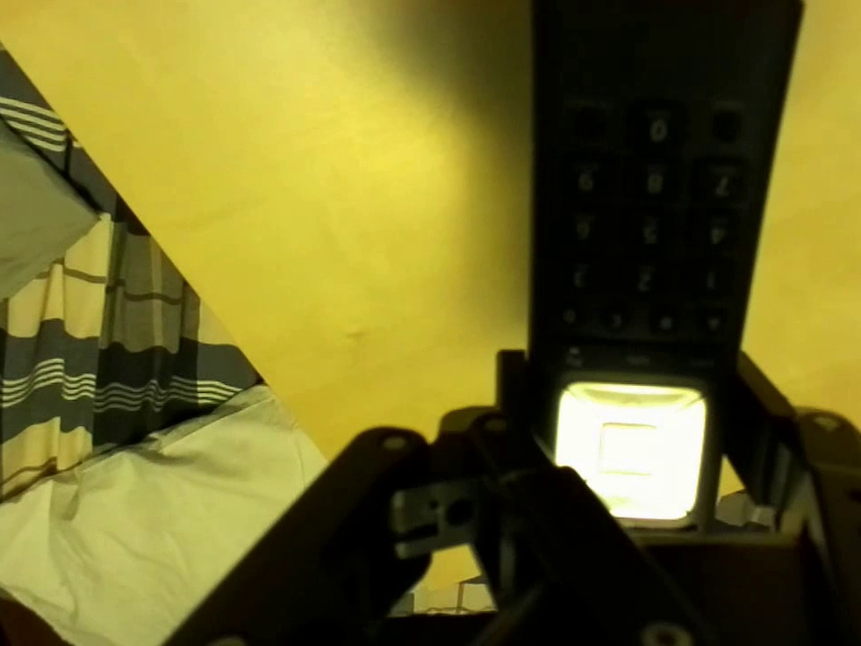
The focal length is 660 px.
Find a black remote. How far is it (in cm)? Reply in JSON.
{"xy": [660, 70], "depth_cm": 11.7}
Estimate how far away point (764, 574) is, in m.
0.090
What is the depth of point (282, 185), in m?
0.248
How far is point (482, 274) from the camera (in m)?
0.277
